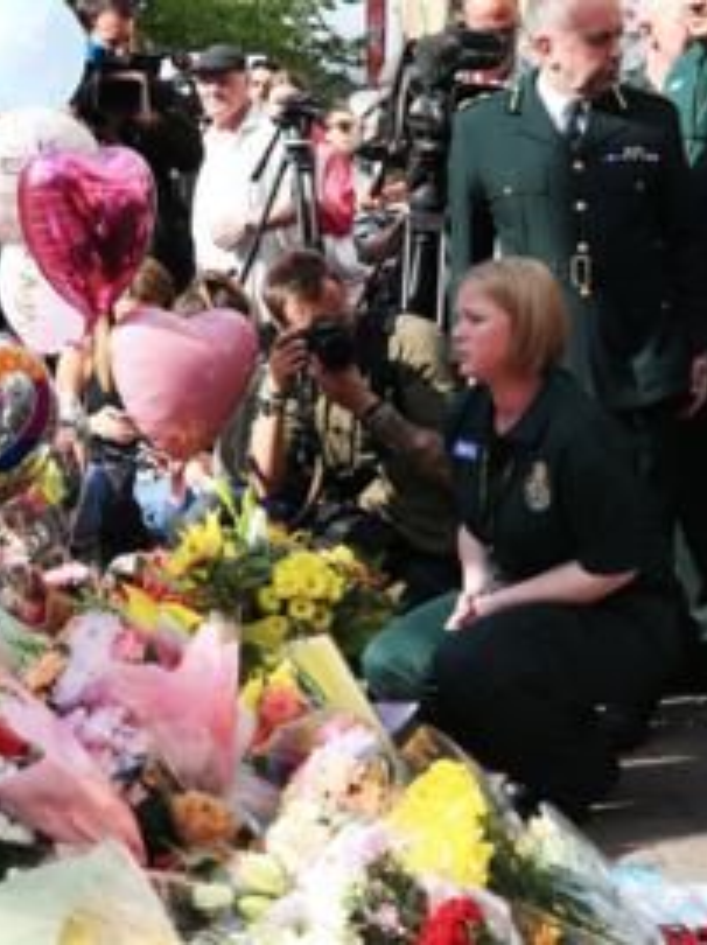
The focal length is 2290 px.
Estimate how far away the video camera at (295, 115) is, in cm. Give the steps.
Opposite edges: (299, 91), (299, 140)
Actual size ≈ 16.4 cm
Apparent size = 140 - 91 = 49 px
Distance = focal length × actual size / apparent size = 2290 × 16.4 / 49 = 766.4 cm
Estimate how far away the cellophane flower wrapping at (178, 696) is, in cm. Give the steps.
Opposite edges: (216, 616), (216, 794)
Actual size ≈ 26.5 cm
Apparent size = 794 - 616 = 178 px
Distance = focal length × actual size / apparent size = 2290 × 26.5 / 178 = 340.9 cm
